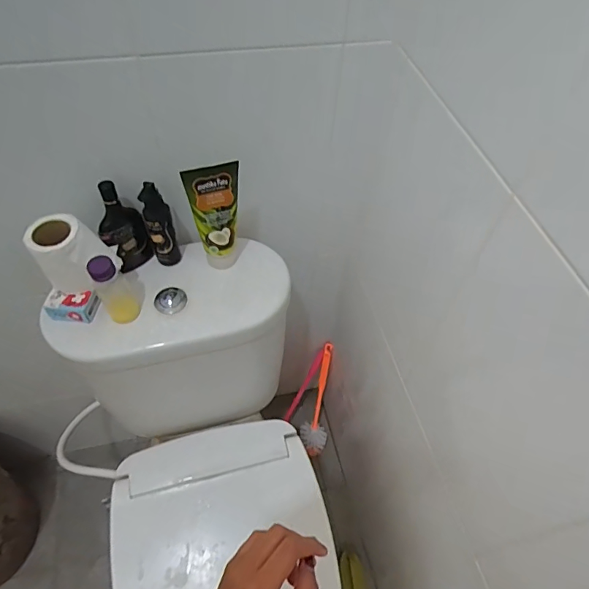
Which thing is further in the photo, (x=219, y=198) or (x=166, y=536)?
(x=166, y=536)

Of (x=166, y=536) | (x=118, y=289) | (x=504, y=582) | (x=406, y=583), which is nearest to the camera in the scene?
(x=504, y=582)

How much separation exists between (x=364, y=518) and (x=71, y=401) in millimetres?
915

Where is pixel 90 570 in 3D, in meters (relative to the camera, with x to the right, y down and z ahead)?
(-0.542, 0.732, 1.172)

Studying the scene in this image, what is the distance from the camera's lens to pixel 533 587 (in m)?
0.47

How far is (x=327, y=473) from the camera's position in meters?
1.28

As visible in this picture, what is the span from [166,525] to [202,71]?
29.81 inches

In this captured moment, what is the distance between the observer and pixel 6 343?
109.6cm

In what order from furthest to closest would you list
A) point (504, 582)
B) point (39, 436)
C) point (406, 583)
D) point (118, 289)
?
1. point (39, 436)
2. point (406, 583)
3. point (118, 289)
4. point (504, 582)

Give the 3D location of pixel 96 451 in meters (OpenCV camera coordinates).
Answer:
(-0.615, 0.487, 1.374)

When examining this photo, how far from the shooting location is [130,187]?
2.149 ft

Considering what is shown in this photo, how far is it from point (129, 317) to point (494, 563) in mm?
588

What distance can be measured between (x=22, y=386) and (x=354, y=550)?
100.1 centimetres

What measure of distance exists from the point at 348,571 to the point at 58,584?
0.77 m

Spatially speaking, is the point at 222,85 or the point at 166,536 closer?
the point at 222,85

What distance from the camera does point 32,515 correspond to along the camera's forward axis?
1222mm

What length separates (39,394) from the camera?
127.0 cm

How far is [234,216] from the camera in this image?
0.65 m

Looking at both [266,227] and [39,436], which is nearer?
[266,227]

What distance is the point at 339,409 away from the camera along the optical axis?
125.1 cm

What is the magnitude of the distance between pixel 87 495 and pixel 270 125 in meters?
1.11

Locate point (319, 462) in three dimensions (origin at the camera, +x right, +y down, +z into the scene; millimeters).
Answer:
(73, 487, 1283)

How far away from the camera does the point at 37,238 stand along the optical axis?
23.53 inches
